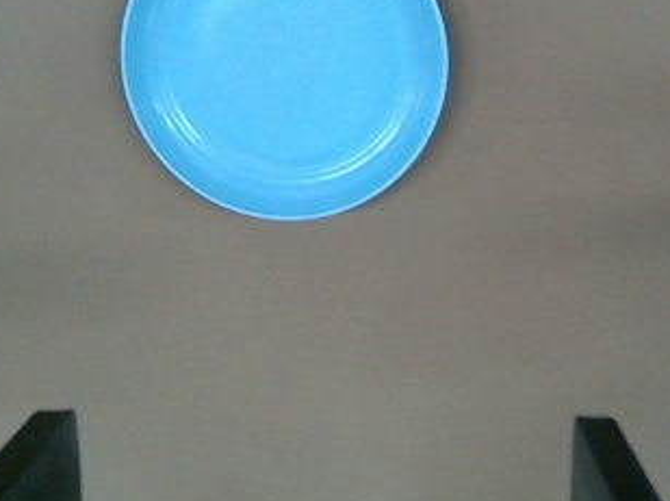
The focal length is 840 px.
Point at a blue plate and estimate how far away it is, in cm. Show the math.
Location: (285, 31)
Endpoints: (122, 57), (447, 57)
Apparent size = 447 - 122 = 325 px
Real size: about 20.0 cm
Depth = focal length * real size / apparent size = 840 * 20.0 / 325 = 51.7 cm
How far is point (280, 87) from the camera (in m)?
0.53
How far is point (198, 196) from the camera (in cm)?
55.9
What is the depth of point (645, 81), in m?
0.54
